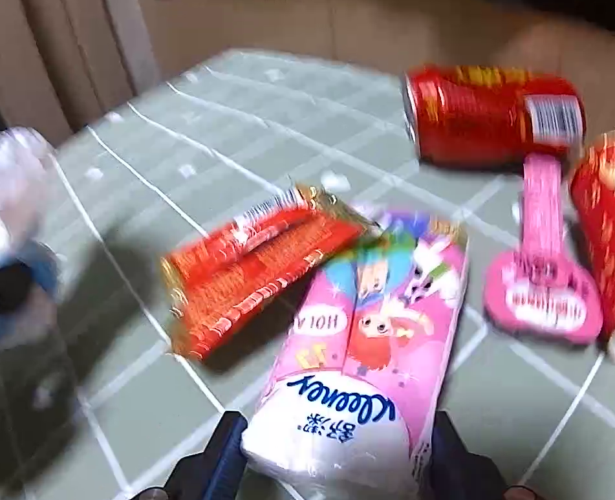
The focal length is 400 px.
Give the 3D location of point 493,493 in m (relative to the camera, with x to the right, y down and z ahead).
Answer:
(0.039, 0.050, 0.066)

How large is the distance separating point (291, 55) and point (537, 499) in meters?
0.449

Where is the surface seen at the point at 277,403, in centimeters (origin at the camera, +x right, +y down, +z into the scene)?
(-0.9, 4.1, 10.1)

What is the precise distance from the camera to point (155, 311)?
0.580 ft

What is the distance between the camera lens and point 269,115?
305 mm

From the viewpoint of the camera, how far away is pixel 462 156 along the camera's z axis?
0.672ft

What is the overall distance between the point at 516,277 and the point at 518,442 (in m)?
0.063

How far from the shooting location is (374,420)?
0.091 m

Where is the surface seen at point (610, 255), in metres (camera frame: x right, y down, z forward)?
(0.112, -0.003, 0.117)

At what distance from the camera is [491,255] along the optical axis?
17.1 centimetres

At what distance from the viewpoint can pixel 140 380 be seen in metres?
0.151

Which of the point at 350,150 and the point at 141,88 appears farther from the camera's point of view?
the point at 141,88

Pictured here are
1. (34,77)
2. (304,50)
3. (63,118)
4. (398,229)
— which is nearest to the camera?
(398,229)

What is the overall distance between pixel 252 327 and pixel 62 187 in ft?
0.815

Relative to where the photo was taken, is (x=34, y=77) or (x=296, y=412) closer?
(x=296, y=412)

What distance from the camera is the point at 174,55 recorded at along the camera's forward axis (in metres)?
0.630

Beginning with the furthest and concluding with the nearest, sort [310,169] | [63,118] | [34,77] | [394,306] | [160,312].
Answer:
[63,118] → [34,77] → [310,169] → [160,312] → [394,306]

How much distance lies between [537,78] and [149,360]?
0.262m

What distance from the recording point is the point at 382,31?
1.027ft

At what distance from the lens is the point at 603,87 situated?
7.57 inches

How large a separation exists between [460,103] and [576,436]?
0.549 feet

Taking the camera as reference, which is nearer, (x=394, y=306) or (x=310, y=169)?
(x=394, y=306)

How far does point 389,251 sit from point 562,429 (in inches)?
3.63
